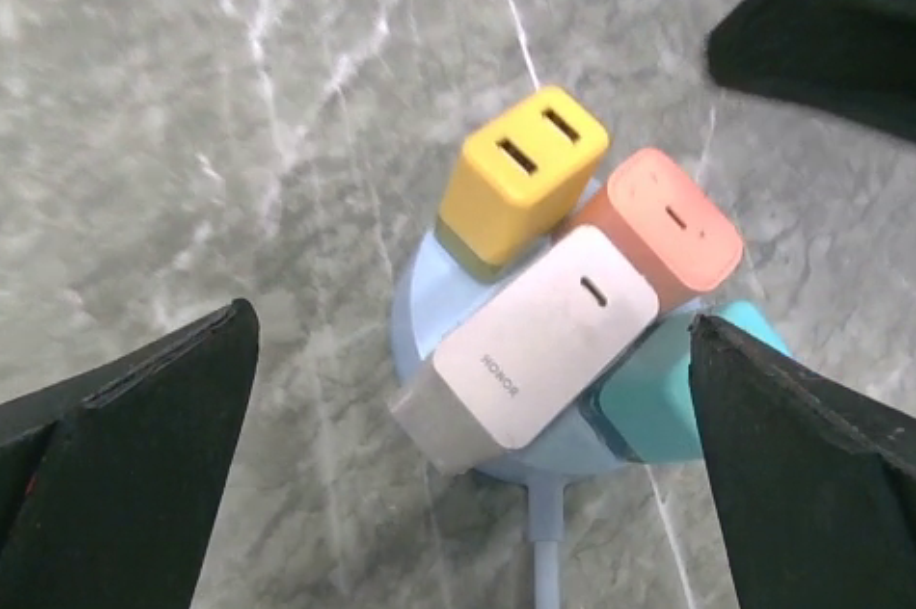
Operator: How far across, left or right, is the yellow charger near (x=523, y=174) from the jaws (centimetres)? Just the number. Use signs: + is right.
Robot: +1.1
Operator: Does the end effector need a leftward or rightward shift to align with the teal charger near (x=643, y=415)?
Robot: right
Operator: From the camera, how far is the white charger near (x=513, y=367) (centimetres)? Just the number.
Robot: 16.5
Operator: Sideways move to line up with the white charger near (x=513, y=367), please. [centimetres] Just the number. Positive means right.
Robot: +0.9
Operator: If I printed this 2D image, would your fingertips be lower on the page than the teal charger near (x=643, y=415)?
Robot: no
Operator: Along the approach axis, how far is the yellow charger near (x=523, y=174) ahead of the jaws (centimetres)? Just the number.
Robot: 5.6
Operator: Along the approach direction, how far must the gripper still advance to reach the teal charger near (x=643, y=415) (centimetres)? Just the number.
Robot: 1.0
